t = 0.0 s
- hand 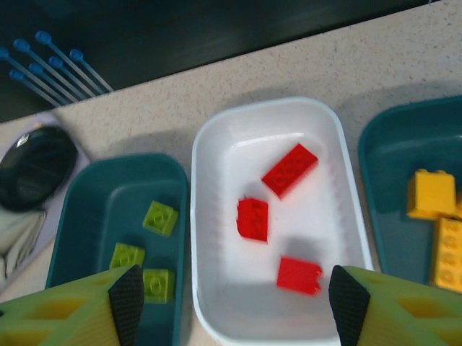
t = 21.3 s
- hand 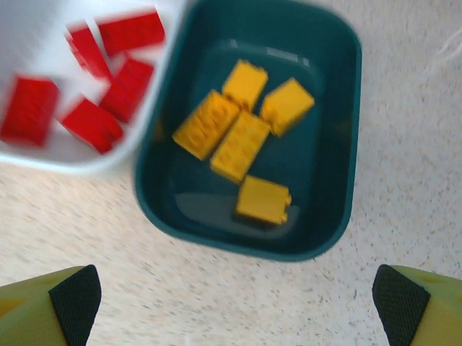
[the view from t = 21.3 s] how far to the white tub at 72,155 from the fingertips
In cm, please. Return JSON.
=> {"estimate_cm": 24}
